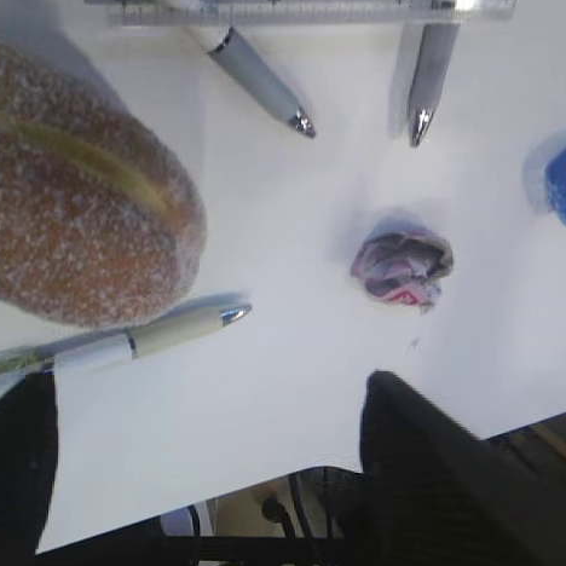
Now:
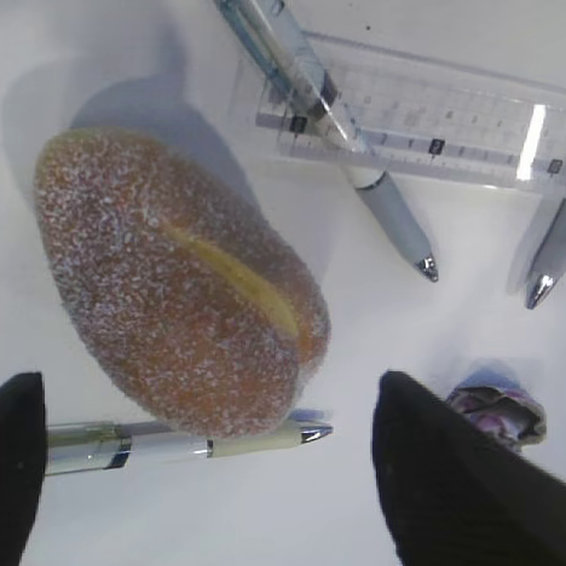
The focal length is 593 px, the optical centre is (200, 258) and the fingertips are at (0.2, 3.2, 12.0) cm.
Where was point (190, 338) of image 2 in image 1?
[37, 223]
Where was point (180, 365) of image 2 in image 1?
[37, 254]
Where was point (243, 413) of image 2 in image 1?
[122, 291]
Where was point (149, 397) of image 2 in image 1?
[18, 294]
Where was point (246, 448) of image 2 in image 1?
[168, 340]
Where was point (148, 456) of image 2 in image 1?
[73, 369]
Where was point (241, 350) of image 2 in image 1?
[98, 226]
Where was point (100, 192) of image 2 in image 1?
out of view
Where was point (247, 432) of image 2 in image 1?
[136, 311]
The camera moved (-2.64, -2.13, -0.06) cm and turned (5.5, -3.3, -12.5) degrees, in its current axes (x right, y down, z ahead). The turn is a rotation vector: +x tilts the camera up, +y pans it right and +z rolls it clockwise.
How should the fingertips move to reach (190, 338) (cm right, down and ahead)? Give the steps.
Match in image 1: (37, 223)
Lens distortion: small
Corrected for the turn = (37, 223) rotated by (-5.5, 3.3, 12.5) degrees = (79, 249)
Parallax in x = 79 - 190 = -111 px
Pixels from centre = 79 - 200 = -121 px
Depth = (focal length * move right - pixels from centre * move ahead) / parallax = (593 * (-2.64) - (-121) * (-0.06)) / (-111) = (-1565.52 - 7.26) / (-111) = -1572.78 / (-111) = 14.2 cm
Right of the camera = (x - centre x) * depth / focal length = (190 - 200) * 14.2 / 593 = -0.2 cm
Down from the camera = (y - centre y) * depth / focal length = (338 - 258) * 14.2 / 593 = 1.9 cm
From the fingertips = (right, down, depth) - fingertips = (-0.2, 1.9, 14.2) - (0.2, 3.2, 12.0) = (-0.4, -1.3, 2.2) cm
Between the fingers? no
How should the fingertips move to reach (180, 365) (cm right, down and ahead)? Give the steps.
Match in image 1: (37, 254)
Lens distortion: small
Corrected for the turn = (37, 254) rotated by (-5.5, 3.3, 12.5) degrees = (71, 279)
Parallax in x = 71 - 180 = -109 px
Pixels from centre = 71 - 200 = -129 px
Depth = (focal length * move right - pixels from centre * move ahead) / parallax = (593 * (-2.64) - (-129) * (-0.06)) / (-109) = (-1565.52 - 7.74) / (-109) = -1573.26 / (-109) = 14.4 cm
Right of the camera = (x - centre x) * depth / focal length = (180 - 200) * 14.4 / 593 = -0.5 cm
Down from the camera = (y - centre y) * depth / focal length = (365 - 258) * 14.4 / 593 = 2.6 cm
From the fingertips = (right, down, depth) - fingertips = (-0.5, 2.6, 14.4) - (0.2, 3.2, 12.0) = (-0.7, -0.6, 2.4) cm
Between the fingers? no
